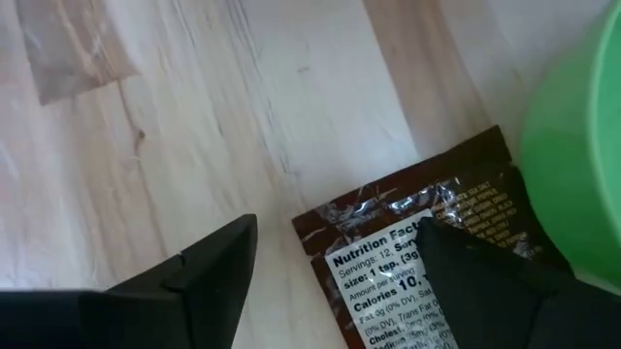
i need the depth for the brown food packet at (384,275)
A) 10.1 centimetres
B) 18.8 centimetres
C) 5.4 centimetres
A)

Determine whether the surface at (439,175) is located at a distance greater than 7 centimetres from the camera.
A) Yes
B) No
A)

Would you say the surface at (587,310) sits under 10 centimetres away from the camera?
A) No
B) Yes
B)

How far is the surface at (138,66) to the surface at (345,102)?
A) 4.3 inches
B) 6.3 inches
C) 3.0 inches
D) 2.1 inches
C)

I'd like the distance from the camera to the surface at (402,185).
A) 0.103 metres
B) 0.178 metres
A)

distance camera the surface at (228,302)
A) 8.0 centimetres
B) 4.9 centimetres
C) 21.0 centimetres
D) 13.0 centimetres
A)

